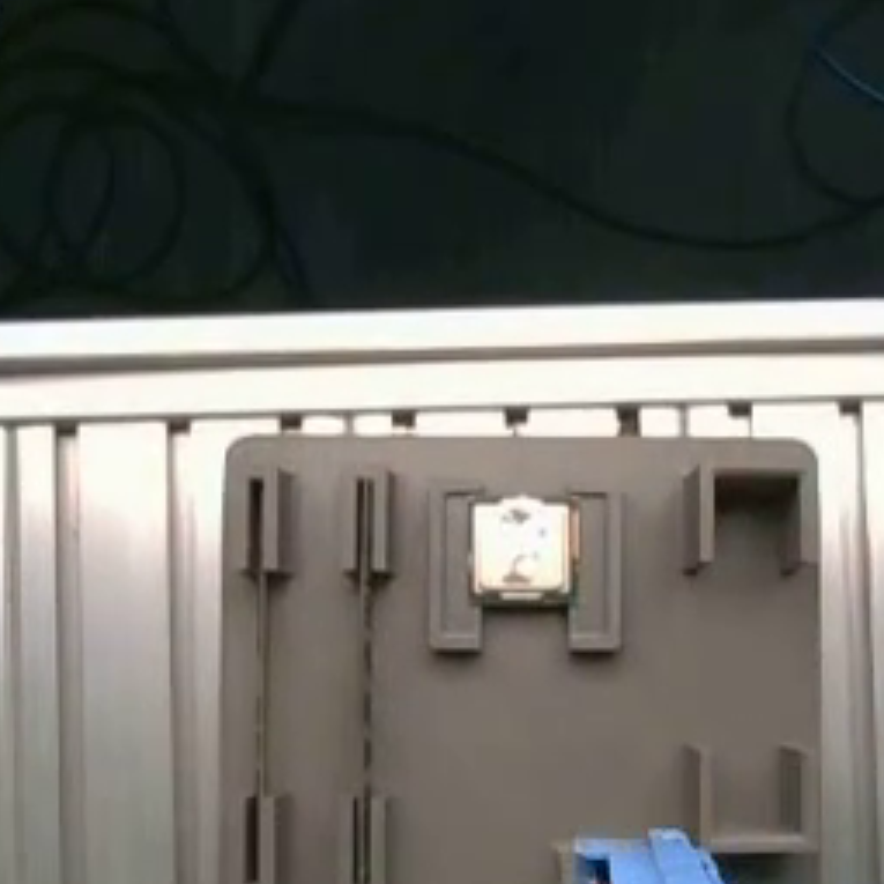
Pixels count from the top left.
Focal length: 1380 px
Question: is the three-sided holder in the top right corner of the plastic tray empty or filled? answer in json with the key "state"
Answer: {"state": "empty"}

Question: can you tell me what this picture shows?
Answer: a grey-brown plastic holder with a shiny square chip and thin upright parts in its slots sits on a ridged metal surface, with part of a blue object at the bottom edge and a dark area behind.

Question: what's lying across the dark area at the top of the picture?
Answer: dark loose cables

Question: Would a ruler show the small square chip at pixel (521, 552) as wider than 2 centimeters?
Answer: yes

